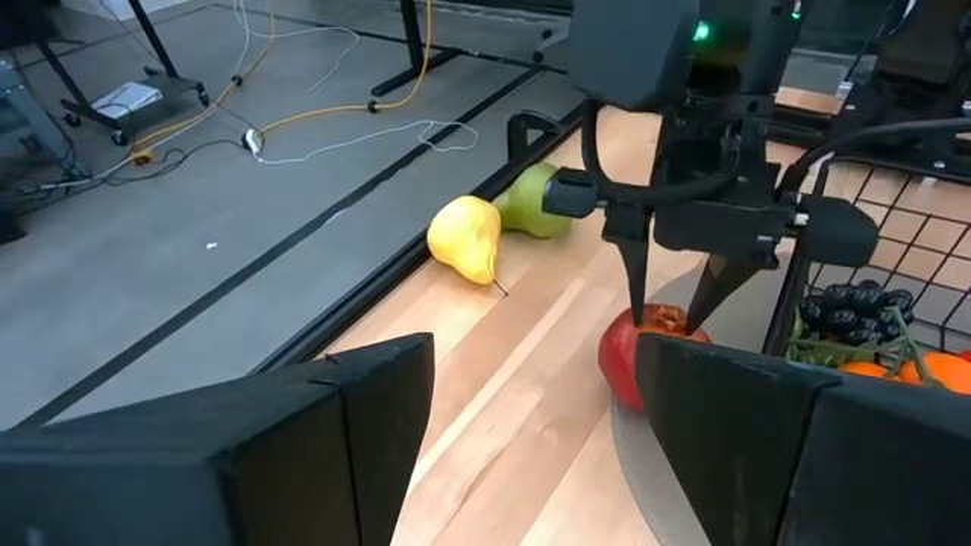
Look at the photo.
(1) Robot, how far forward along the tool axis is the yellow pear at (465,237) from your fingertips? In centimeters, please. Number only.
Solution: 39.5
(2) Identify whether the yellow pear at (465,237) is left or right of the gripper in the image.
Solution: left
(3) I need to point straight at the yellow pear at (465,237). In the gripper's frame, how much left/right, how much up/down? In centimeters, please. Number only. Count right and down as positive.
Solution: (-3.8, 7.7)
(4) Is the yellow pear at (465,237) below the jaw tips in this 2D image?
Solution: no
